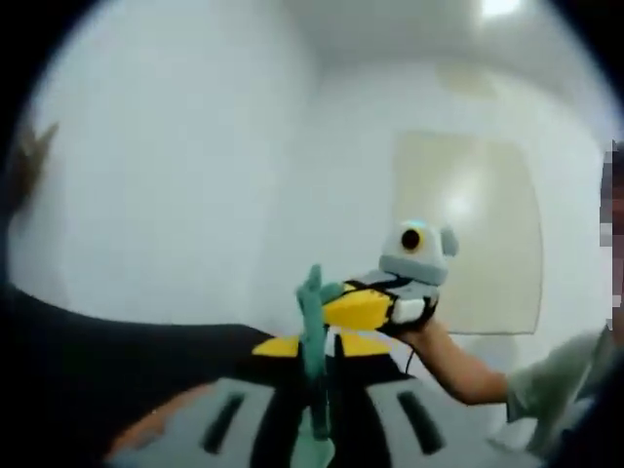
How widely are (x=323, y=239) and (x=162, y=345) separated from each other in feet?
2.039

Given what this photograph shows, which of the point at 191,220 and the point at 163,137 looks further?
the point at 191,220

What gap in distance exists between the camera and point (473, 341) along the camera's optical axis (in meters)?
0.435

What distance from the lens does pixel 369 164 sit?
747 millimetres

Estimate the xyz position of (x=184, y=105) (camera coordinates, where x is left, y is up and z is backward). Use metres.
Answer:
(0.415, 0.394, -0.418)

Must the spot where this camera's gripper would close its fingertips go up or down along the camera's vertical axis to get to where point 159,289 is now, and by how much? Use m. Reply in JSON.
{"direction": "down", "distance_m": 0.100}

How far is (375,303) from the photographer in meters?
0.141

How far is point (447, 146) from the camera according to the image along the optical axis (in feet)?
2.060

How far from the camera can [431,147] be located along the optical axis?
0.654 metres

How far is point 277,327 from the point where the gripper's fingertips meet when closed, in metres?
0.696

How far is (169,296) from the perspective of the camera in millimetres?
463

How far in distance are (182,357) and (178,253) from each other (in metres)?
0.308

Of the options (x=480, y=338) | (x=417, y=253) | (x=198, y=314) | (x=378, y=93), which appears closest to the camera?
(x=417, y=253)

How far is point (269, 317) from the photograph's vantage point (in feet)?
2.458

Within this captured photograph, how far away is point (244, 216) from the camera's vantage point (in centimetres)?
73.7

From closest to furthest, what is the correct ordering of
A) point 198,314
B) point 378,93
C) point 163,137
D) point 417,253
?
point 417,253 < point 163,137 < point 198,314 < point 378,93

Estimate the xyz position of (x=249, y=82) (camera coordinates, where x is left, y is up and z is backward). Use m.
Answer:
(0.296, 0.623, -0.616)

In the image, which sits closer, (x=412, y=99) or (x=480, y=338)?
(x=480, y=338)

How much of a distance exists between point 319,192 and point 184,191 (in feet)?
1.646

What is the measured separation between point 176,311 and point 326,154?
831 millimetres

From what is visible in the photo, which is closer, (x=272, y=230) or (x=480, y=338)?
(x=480, y=338)

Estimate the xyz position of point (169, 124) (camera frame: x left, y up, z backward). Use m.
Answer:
(0.435, 0.318, -0.392)

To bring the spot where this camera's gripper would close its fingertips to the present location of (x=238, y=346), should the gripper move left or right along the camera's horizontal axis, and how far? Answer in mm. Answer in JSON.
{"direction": "left", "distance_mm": 242}

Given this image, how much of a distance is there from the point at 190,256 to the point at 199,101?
19.62 inches

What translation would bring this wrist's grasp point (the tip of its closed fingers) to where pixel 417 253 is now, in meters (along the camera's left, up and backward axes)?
(-0.104, 0.033, -0.077)

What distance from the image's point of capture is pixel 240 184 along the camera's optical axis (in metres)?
0.699

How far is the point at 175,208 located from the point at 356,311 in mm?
577
